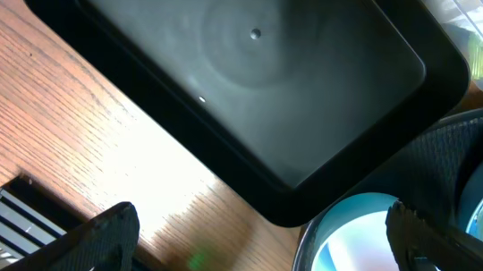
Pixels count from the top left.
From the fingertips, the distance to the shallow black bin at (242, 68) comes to 0.16m.
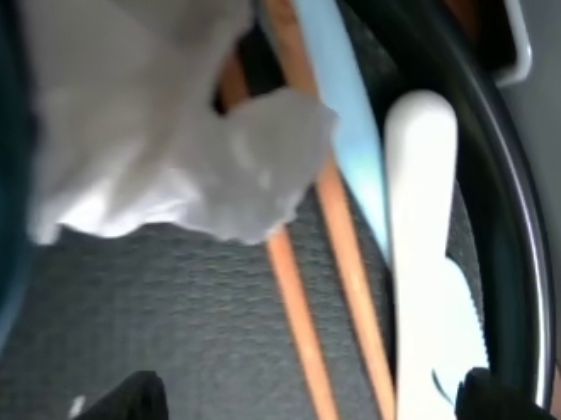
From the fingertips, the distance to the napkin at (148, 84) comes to 0.08m.
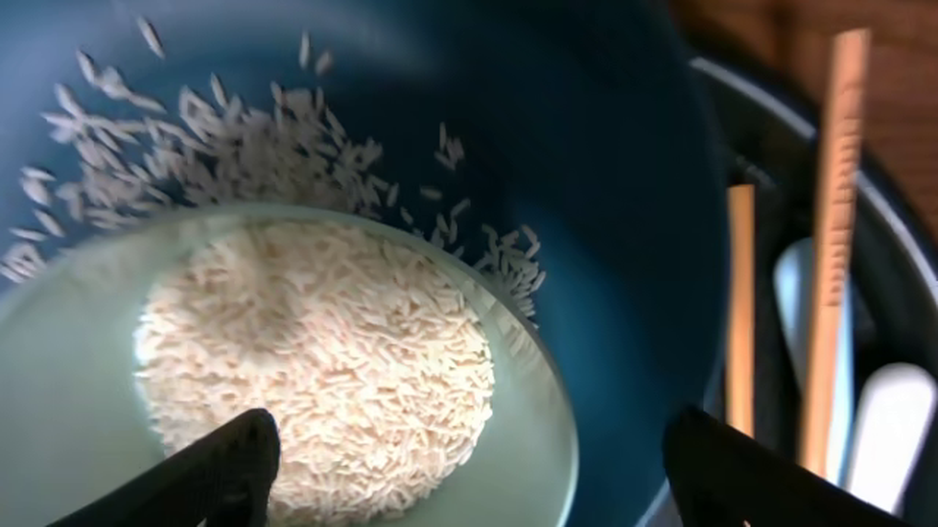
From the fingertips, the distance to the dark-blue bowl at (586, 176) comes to 0.07m.
